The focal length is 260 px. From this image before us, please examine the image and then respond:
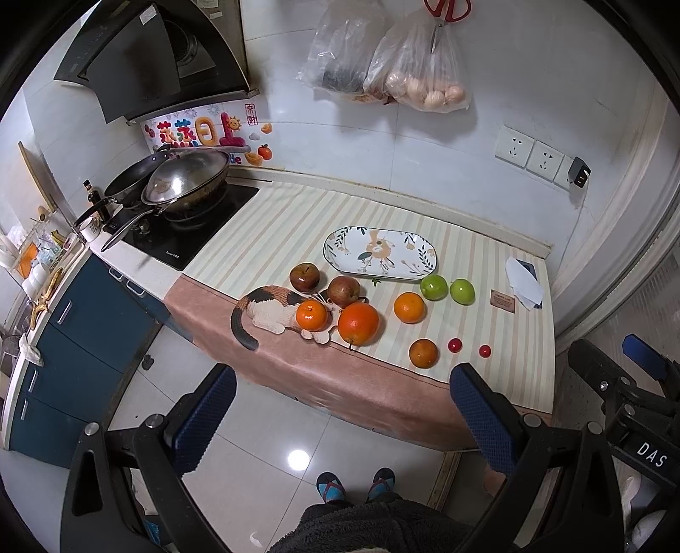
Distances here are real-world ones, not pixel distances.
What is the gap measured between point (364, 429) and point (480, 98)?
4.177ft

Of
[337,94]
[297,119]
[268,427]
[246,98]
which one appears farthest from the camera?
[268,427]

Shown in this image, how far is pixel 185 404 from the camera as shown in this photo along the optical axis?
7.9cm

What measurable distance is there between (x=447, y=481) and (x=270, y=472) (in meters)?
0.80

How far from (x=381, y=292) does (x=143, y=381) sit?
1.49 meters

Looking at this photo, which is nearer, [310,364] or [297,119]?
[310,364]

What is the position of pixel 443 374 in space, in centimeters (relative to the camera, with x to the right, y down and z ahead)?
(19.8, 16.7, 46.0)

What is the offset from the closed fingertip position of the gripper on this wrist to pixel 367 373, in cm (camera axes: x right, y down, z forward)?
(4.8, 12.3, 33.6)

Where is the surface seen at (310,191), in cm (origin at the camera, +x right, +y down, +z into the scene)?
(-10.1, -31.4, 80.6)

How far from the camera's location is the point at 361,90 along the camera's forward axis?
0.45m

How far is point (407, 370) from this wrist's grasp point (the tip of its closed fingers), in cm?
37.9

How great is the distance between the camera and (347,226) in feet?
2.31

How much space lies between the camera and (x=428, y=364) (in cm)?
44.4

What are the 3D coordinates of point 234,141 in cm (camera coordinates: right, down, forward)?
(-38.6, -52.7, 77.6)

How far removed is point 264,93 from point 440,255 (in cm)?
69.2

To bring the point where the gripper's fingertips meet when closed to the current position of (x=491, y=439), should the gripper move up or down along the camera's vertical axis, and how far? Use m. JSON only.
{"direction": "down", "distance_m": 0.019}

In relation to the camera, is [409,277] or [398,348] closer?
[398,348]

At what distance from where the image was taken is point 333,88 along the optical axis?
1.442 ft

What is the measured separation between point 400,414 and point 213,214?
0.76 m

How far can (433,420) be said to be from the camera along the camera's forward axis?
1.358ft

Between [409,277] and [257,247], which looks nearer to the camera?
[409,277]

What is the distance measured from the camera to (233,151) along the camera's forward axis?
81.5 centimetres

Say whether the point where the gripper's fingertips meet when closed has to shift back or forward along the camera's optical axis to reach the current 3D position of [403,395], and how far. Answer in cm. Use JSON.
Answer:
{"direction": "forward", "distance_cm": 30.8}

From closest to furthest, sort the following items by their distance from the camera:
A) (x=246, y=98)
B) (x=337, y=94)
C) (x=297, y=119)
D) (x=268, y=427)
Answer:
(x=337, y=94), (x=246, y=98), (x=297, y=119), (x=268, y=427)

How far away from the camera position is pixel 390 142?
609 millimetres

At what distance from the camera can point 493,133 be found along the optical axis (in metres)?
0.47

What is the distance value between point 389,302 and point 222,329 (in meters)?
0.37
